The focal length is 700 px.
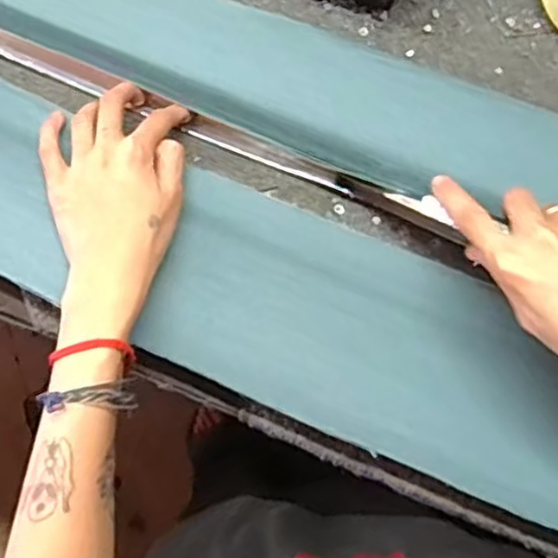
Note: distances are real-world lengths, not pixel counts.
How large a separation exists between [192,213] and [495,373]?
0.675ft

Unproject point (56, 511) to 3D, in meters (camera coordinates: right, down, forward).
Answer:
(-0.109, 0.111, 0.351)

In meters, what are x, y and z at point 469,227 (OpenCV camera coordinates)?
(0.103, -0.030, 0.391)

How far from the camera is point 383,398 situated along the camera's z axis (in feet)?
1.42

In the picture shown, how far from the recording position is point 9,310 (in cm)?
44.1

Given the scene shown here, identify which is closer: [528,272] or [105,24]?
[528,272]

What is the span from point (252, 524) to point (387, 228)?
219mm

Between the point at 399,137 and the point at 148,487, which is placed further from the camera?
the point at 148,487

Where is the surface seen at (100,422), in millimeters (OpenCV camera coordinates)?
(-94, 73, 372)

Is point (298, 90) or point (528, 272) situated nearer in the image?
point (528, 272)

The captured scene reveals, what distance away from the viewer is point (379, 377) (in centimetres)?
43.3

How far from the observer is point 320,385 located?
0.43 metres

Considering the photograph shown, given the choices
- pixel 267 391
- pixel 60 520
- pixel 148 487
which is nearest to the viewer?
pixel 60 520

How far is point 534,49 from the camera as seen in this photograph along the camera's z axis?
498 millimetres

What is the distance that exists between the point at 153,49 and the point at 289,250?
0.553ft

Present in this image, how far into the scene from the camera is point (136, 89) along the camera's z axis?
44.7 cm

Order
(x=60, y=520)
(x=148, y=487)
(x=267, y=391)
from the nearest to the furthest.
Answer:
(x=60, y=520) < (x=267, y=391) < (x=148, y=487)

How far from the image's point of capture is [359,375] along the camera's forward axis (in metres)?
0.43

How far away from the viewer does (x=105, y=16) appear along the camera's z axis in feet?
1.50

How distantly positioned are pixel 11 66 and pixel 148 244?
18.4 centimetres

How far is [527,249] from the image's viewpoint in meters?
0.36

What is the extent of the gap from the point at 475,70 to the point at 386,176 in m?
0.12

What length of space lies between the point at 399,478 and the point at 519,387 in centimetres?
8.9
